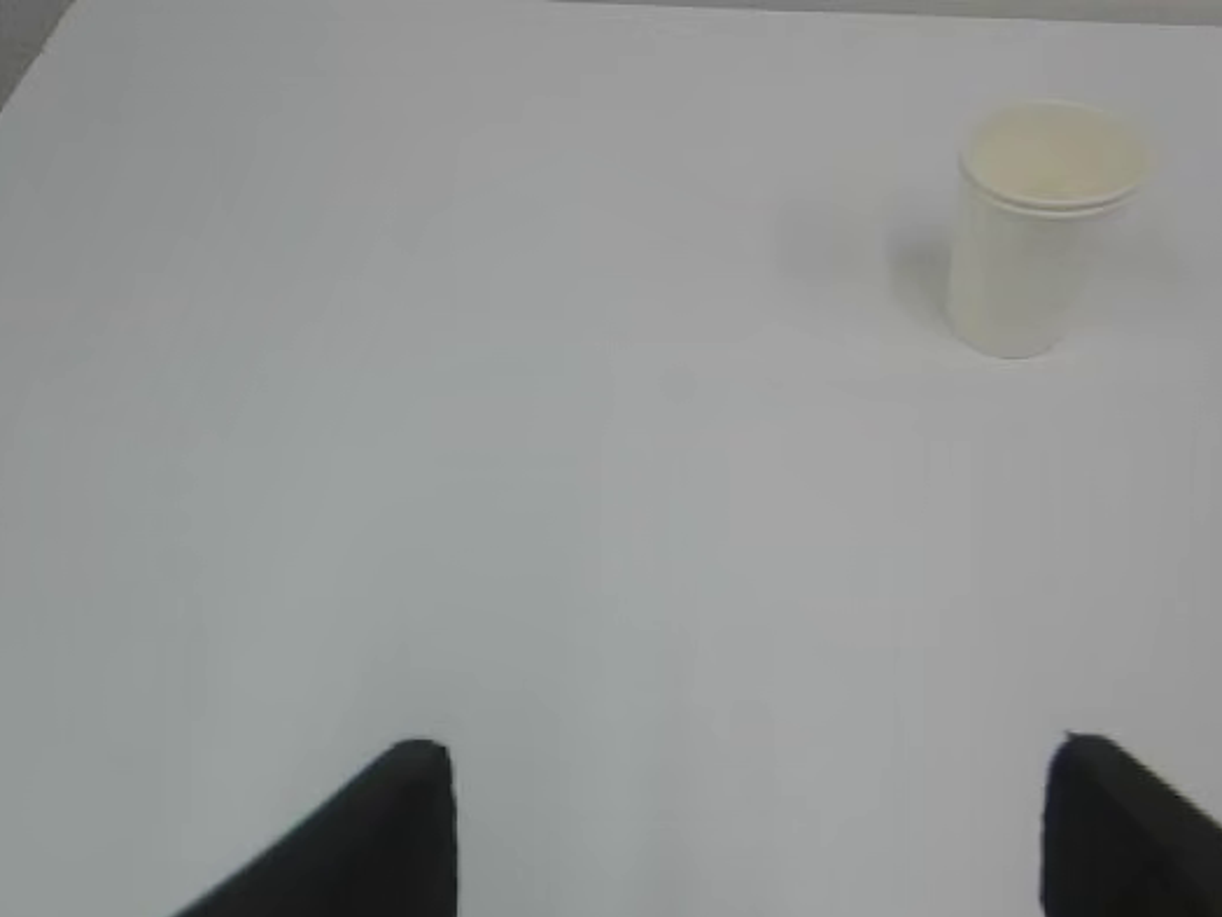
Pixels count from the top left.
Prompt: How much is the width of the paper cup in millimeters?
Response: About 55 millimetres, judging by the image.

